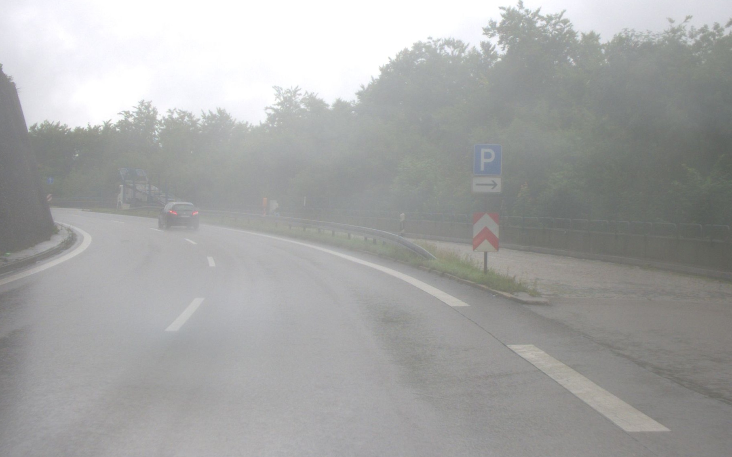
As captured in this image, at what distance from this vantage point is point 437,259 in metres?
33.2

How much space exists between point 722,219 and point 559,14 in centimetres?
2180

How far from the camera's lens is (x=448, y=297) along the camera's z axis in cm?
2671

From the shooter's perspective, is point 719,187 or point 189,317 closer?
point 189,317

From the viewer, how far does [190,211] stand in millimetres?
73108

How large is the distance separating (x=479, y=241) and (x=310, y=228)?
3.28 meters

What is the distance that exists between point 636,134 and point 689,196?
16.1 meters

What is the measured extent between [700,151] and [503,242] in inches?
1041

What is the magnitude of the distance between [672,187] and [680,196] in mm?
1135

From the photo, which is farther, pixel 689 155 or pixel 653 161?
pixel 653 161

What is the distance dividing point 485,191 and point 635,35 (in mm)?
31799

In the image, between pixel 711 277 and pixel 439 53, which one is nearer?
pixel 439 53

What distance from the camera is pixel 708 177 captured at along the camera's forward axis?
46.1 meters

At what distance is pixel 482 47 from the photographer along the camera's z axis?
87.1 ft

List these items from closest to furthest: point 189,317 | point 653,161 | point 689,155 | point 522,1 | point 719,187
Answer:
point 189,317
point 522,1
point 719,187
point 689,155
point 653,161

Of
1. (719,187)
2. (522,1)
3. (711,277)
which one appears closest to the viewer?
(522,1)

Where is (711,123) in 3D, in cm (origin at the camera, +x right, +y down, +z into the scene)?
(1273, -383, 5095)

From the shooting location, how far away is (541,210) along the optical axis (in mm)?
26615

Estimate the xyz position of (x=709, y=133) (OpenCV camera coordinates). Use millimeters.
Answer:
(12726, -3514, 51273)

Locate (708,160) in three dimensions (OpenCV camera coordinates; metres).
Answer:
(13.92, -2.73, 56.25)

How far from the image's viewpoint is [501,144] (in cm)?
2675

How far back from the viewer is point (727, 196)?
46074 mm

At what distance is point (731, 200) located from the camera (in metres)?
46.3
